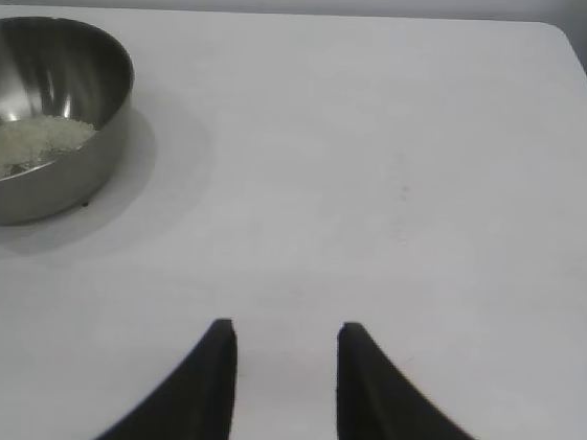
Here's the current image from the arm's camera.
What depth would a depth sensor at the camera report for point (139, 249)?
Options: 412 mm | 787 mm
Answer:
412 mm
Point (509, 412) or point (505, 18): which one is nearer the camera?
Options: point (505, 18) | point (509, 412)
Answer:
point (509, 412)
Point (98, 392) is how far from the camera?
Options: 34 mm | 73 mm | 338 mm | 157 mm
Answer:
338 mm
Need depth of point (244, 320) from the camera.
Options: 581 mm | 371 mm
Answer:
371 mm
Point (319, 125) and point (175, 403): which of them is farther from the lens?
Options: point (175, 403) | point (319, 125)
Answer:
point (319, 125)
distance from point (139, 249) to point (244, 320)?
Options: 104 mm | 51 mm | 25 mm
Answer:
104 mm
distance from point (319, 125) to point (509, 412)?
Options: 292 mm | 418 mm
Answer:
292 mm
